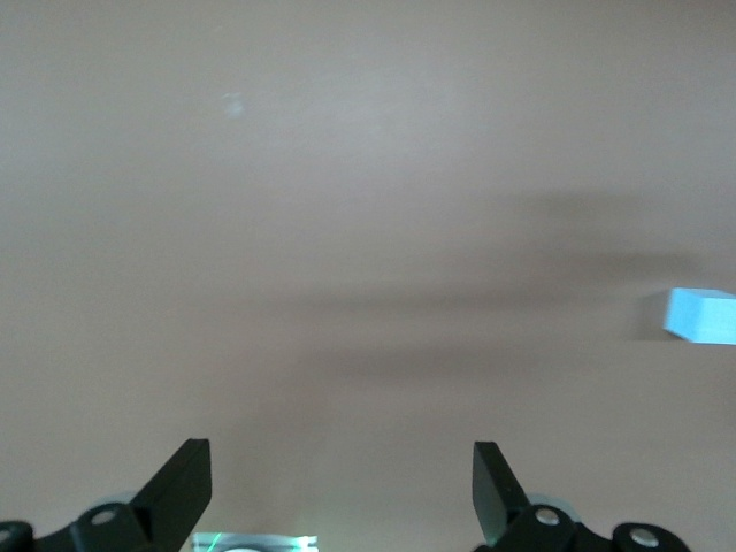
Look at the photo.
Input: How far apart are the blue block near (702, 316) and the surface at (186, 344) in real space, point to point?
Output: Close to 68.5 cm.
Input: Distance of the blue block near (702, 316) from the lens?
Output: Depth: 54.9 cm.
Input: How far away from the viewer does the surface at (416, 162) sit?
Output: I'd say 57.6 cm.
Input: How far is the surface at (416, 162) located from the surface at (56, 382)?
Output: Just about 61.4 cm.
